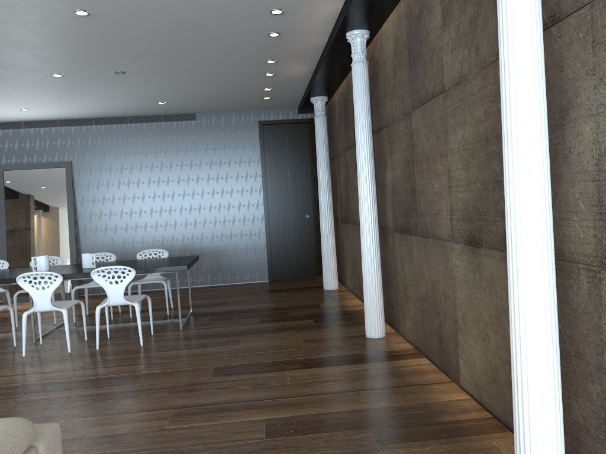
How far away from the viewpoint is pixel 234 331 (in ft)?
18.4

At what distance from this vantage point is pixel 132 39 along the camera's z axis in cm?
504

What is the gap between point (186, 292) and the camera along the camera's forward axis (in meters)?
8.52

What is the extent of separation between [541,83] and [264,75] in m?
5.15

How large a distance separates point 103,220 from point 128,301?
13.0 ft

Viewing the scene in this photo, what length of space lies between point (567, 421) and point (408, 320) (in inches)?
94.6

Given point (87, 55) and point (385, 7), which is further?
point (87, 55)

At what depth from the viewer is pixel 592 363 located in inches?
83.2

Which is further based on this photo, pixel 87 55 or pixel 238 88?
pixel 238 88

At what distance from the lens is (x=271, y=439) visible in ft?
9.74

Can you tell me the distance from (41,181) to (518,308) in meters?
8.56

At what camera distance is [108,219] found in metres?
8.94

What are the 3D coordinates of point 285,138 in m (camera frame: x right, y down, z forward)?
(-0.31, -1.57, 9.25)

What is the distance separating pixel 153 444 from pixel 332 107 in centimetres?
614

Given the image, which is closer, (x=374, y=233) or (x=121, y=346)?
(x=374, y=233)

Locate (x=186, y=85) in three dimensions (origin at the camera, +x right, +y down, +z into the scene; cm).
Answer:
(-156, -189, 699)

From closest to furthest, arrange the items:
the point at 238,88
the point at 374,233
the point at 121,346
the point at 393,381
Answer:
1. the point at 393,381
2. the point at 374,233
3. the point at 121,346
4. the point at 238,88

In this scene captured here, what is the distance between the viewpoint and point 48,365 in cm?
477

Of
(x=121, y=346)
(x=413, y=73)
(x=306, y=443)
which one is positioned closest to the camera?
(x=306, y=443)

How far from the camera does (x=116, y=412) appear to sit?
353 cm

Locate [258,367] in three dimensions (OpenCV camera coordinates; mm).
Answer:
(-363, 1156, 4317)

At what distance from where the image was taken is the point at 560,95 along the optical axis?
2204 millimetres

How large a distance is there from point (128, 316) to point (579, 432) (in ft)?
19.0
